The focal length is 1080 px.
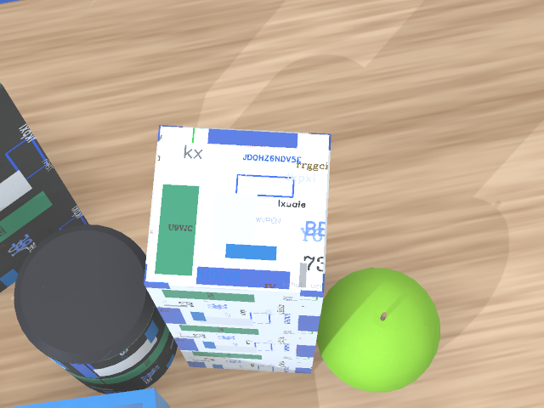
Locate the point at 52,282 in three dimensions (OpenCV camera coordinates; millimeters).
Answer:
(-101, 36, 498)

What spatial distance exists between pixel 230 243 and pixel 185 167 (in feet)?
0.117

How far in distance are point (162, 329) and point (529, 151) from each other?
25.1 centimetres

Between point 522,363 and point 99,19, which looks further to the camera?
point 99,19

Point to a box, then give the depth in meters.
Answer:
(240, 245), 0.412 meters

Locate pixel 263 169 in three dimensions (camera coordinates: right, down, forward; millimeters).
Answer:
(-3, -13, 421)

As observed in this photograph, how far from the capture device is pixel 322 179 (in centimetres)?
41.9

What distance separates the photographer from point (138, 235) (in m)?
0.631

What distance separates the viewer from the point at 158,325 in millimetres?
523

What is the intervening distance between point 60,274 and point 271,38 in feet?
0.776

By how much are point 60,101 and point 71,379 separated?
6.67 inches

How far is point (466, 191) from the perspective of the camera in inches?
25.06

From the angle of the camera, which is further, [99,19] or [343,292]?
[99,19]

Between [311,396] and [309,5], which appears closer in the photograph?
[311,396]

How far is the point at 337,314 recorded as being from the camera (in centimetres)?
56.0

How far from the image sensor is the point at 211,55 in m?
0.664

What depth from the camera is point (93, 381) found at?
1.793 ft

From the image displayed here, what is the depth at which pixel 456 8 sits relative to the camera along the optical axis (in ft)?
2.205
